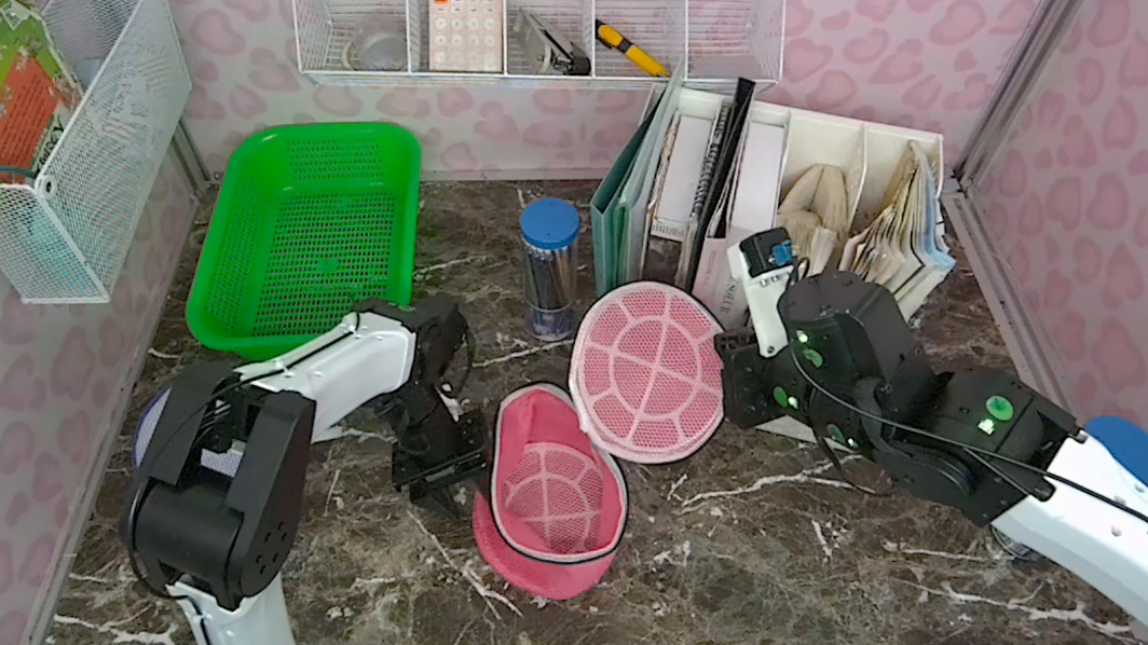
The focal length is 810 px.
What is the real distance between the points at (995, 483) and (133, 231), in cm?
82.3
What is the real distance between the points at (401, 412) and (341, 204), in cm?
53.0
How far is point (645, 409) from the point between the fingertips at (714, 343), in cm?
9.8
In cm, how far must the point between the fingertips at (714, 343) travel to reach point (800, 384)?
14.6
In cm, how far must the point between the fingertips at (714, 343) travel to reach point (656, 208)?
18.3
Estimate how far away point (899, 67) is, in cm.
112.9
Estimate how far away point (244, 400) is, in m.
0.538
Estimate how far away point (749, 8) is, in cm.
102.1
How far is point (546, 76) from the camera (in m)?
0.917
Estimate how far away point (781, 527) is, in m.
0.892
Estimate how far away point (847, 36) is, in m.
1.093
